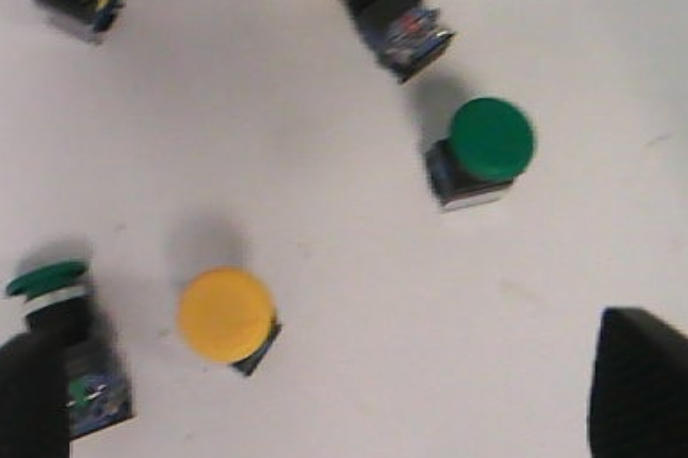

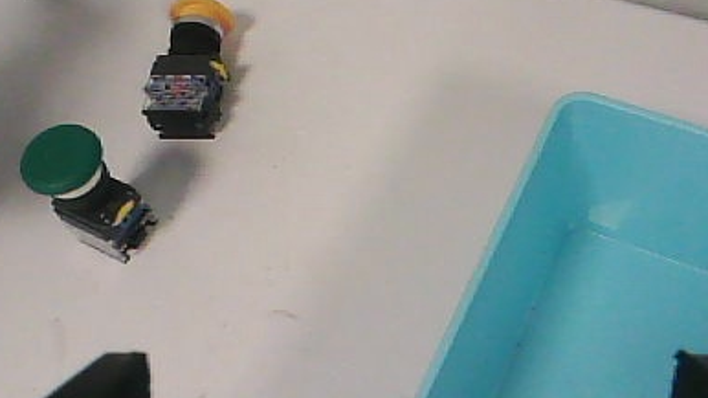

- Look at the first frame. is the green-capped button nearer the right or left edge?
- Right.
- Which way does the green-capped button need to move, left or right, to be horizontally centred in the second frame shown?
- Right.
